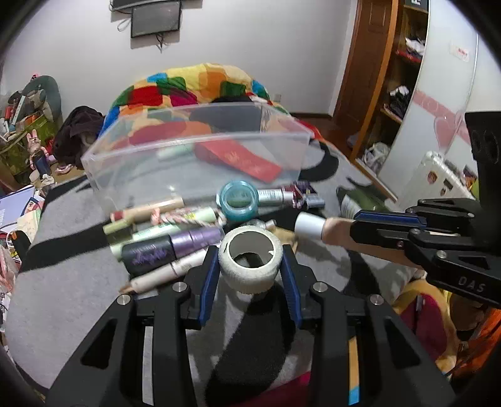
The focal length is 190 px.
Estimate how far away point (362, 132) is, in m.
1.249
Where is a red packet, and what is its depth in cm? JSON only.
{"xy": [228, 151], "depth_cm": 19.0}
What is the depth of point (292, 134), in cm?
19.8
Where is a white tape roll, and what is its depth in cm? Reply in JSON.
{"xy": [246, 239], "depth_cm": 12.0}
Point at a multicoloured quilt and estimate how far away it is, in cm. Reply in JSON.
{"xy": [204, 82], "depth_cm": 75.9}
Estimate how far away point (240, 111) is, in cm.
31.0
